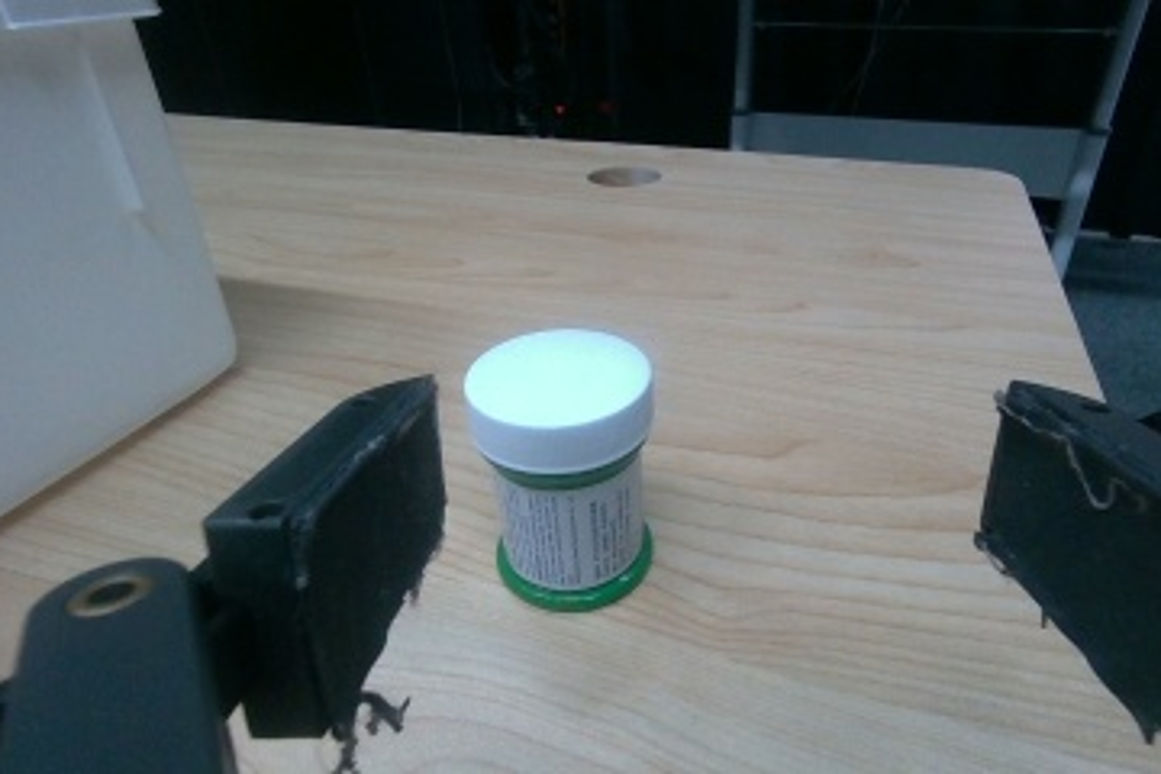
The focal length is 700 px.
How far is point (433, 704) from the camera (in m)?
0.144
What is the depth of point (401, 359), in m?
0.267
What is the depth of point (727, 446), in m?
0.219
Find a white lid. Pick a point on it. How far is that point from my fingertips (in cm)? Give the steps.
Where the fingertips would meet: at (699, 427), depth ~ 11.2 cm
White lid: at (562, 382), depth ~ 14.9 cm
Ahead = object depth - fingertip depth = 14.9 - 11.2 = 3.7 cm
Right of the fingertips ~ -2.6 cm
Down from the fingertips ~ -0.7 cm
Distance = sqrt(ahead**2 + right**2 + down**2) = sqrt(3.7**2 + (-2.6)**2 + (-0.7)**2) = 4.6 cm
